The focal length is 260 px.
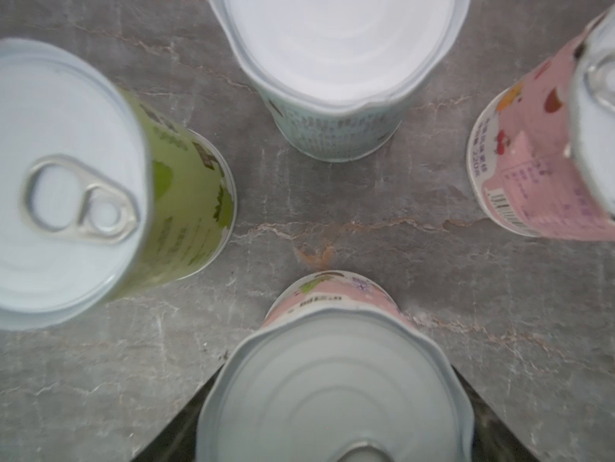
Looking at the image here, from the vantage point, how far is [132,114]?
78mm

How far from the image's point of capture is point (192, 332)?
143 mm

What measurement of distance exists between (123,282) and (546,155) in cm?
14.1

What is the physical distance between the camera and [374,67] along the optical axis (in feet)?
0.238

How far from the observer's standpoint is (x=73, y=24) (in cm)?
14.6

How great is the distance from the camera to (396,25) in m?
0.071

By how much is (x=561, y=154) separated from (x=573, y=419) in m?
0.142

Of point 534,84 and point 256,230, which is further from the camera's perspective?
point 256,230

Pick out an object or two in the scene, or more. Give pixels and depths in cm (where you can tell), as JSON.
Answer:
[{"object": "pink can", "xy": [330, 384]}, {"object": "pale-blue can", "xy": [339, 60], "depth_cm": 7.4}, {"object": "floor", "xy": [358, 208], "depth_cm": 13.2}, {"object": "green can", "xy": [50, 184], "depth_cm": 8.3}]

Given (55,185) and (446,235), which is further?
(446,235)

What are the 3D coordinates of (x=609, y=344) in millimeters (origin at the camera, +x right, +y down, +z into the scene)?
(161, 57, 120)

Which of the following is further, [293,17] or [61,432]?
[61,432]

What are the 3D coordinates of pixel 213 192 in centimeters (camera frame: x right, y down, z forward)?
(-3.9, -1.6, 11.7)

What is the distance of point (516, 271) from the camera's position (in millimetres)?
124

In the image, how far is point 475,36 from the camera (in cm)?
12.4

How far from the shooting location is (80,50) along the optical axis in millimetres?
146

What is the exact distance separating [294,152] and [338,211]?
0.120ft

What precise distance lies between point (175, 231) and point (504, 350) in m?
0.163
